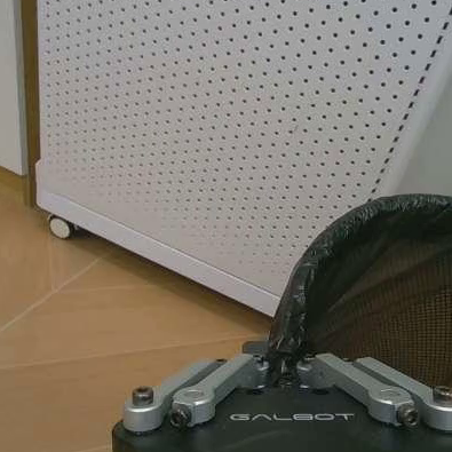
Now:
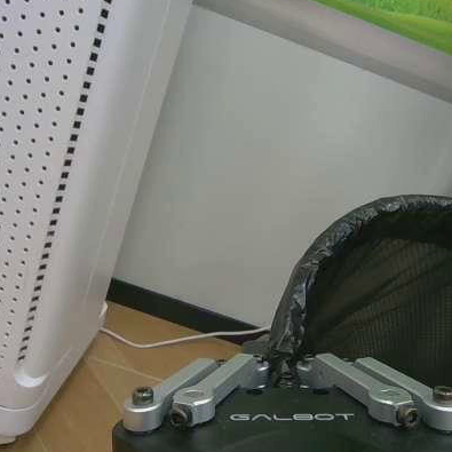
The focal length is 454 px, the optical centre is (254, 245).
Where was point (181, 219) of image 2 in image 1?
[440, 145]
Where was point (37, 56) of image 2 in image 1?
[400, 0]
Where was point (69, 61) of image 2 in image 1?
[431, 1]
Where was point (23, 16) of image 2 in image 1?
out of view
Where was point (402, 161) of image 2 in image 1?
out of view
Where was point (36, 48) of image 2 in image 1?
out of view
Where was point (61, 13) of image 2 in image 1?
out of view
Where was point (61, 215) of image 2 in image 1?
[394, 154]
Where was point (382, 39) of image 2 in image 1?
out of view
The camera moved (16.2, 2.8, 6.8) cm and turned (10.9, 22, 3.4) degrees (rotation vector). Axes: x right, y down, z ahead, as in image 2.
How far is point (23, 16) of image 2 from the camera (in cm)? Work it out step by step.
Same point in image 1: out of view, so can't triangulate
Depth: about 43.6 cm
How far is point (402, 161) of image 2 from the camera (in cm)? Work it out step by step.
Same point in image 1: out of view, so can't triangulate
Depth: about 98.3 cm
